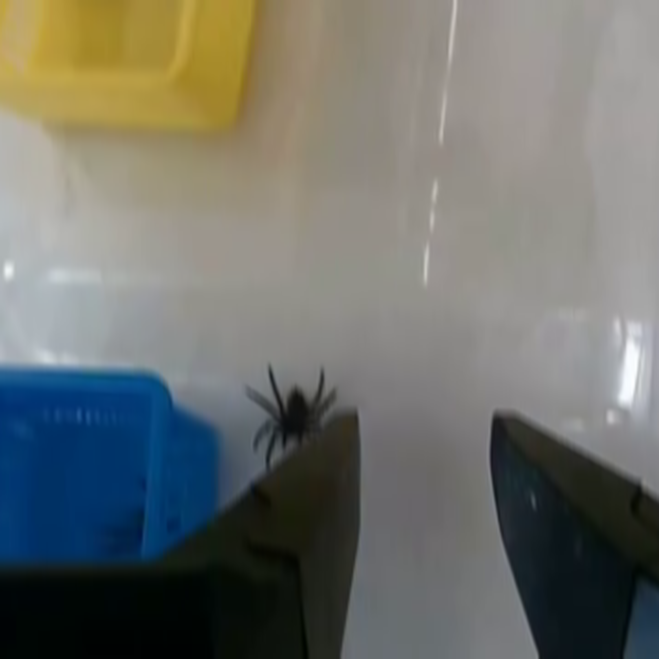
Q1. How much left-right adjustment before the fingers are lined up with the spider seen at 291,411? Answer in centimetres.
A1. Left 3.8 cm

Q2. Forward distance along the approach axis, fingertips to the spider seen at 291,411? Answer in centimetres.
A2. ~8.5 cm

